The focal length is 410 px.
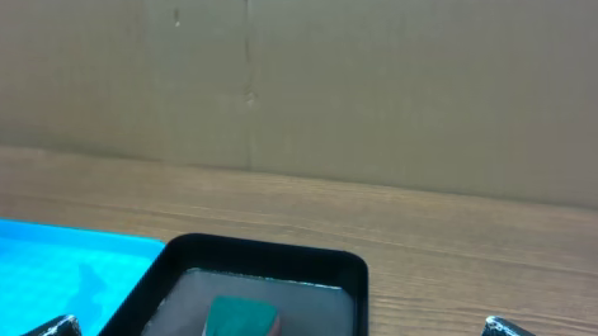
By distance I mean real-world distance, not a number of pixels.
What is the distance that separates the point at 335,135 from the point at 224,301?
1.120ft

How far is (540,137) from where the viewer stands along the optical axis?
560mm

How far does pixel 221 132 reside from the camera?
2.093ft

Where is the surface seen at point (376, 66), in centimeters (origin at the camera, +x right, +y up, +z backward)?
(10.2, 13.4, -55.8)

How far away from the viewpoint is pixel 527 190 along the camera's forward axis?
594mm

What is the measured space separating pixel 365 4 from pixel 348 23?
1.17 inches

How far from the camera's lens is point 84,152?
0.708m

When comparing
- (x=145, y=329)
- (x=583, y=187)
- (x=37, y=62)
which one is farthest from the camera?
(x=37, y=62)

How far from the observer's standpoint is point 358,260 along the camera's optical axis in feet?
1.211

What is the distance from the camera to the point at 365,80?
569 millimetres

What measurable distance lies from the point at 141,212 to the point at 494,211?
46.7 centimetres

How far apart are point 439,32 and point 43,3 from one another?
56.9 centimetres

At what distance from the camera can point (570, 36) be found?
0.505 meters

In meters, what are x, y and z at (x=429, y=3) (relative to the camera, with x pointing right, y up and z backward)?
(0.158, 0.200, -0.517)

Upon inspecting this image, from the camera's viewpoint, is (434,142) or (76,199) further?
(434,142)

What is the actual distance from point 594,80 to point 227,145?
0.493 m

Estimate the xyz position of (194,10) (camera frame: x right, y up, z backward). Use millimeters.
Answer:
(-143, 215, -566)

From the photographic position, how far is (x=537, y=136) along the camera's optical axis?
0.560m

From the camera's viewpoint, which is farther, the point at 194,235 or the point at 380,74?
the point at 380,74

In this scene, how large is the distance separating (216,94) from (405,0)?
286mm

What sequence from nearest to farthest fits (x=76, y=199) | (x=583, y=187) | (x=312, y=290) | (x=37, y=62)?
(x=312, y=290), (x=76, y=199), (x=583, y=187), (x=37, y=62)

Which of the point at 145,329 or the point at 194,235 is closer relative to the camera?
the point at 145,329

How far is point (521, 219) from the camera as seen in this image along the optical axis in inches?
21.47
